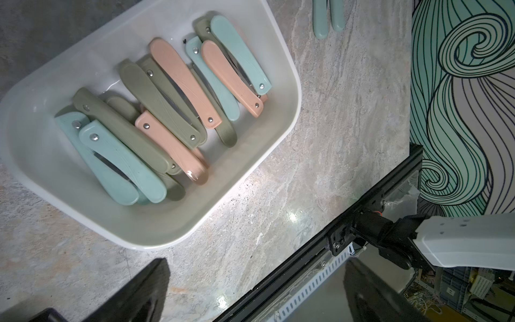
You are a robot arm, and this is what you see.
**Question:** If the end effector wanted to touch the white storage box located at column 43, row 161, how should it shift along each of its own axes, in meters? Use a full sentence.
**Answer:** Measured from the fingertips in the tool frame, the white storage box located at column 43, row 161 lies 0.171m left, 0.024m up and 0.069m forward.

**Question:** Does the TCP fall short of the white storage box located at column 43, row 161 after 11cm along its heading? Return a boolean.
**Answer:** False

